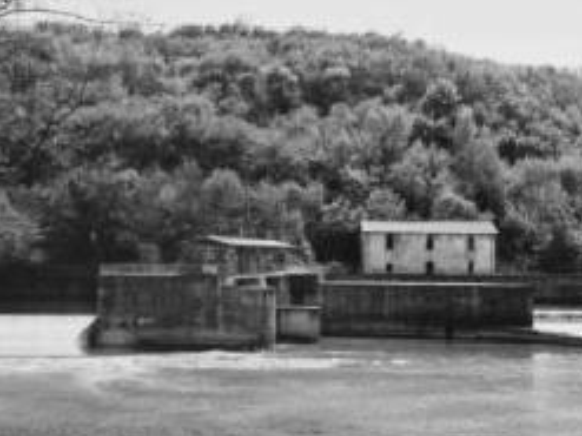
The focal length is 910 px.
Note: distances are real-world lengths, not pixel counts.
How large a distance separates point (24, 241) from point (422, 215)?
31.8 meters

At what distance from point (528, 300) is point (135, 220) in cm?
3116

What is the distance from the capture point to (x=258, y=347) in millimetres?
35215

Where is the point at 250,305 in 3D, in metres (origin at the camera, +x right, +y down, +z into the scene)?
(-1.50, 3.38, 35.56)

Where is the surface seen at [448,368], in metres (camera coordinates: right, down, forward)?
(5.08, 4.87, 28.80)

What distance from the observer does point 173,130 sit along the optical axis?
77908mm

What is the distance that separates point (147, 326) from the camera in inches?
1406

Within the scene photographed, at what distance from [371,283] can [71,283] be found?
74.9ft

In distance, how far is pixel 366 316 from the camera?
41.0 metres

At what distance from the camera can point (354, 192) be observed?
7484cm

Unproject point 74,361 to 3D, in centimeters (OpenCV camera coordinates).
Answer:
(-712, 481, 3137)

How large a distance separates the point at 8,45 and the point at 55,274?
4910 centimetres

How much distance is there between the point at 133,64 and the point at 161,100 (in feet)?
14.7

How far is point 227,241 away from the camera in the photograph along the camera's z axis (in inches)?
1524

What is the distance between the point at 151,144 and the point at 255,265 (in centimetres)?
3710

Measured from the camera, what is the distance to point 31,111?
1156 cm

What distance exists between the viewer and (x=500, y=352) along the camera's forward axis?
34.5 metres

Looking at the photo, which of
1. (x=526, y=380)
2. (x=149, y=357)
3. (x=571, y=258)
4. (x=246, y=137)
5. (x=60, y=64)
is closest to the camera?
(x=60, y=64)

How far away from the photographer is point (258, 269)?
41990 mm

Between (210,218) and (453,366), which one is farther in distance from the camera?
(210,218)

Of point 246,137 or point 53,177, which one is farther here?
point 246,137

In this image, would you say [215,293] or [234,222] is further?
[234,222]

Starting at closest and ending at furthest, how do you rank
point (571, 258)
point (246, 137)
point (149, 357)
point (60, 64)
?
point (60, 64) → point (149, 357) → point (571, 258) → point (246, 137)
